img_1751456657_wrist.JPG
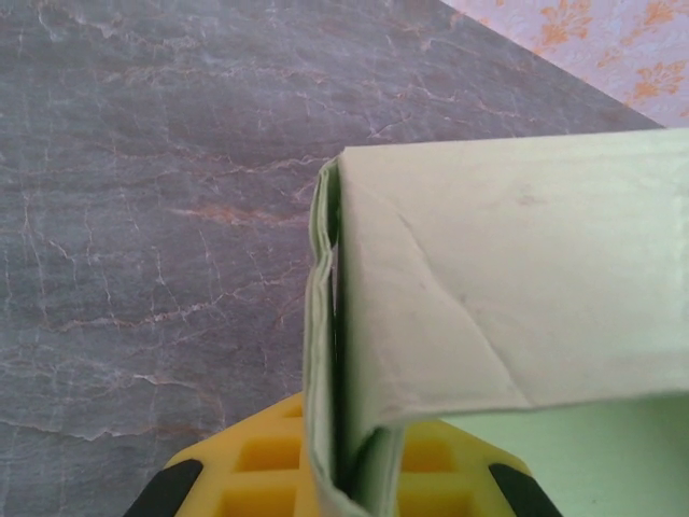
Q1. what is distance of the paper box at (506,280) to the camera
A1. 6.8 cm

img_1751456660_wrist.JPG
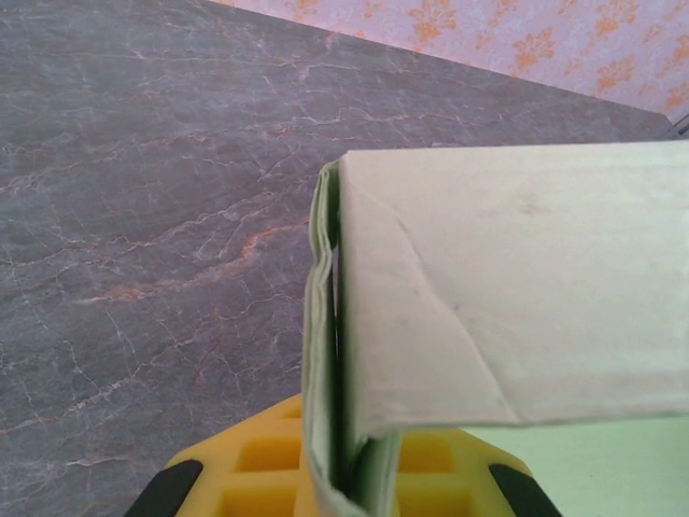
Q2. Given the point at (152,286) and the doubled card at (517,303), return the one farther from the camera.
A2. the point at (152,286)

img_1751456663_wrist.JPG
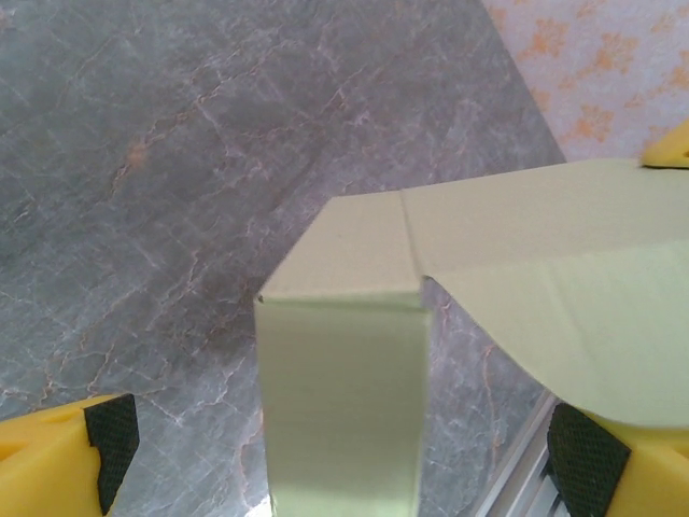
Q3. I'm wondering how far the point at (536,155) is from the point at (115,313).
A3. 54.4 cm

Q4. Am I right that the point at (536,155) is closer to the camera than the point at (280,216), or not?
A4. no

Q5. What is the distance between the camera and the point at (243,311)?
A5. 28.0 cm

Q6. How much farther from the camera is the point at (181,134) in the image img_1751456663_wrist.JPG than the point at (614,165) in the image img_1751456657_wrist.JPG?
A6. 20.5 cm

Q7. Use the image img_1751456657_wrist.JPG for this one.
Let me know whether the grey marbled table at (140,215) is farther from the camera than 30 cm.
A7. no

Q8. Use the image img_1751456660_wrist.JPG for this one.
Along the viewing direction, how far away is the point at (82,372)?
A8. 20.5 cm

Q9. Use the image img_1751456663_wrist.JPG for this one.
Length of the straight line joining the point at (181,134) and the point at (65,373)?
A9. 16.5 cm

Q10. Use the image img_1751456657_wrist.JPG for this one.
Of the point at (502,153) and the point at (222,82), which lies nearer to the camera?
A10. the point at (502,153)

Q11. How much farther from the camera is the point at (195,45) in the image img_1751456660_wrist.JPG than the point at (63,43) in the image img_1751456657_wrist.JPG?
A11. 14.2 cm

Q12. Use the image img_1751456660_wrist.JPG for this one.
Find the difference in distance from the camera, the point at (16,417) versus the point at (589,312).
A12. 12.3 cm

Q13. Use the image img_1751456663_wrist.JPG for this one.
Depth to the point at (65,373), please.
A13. 21.7 cm

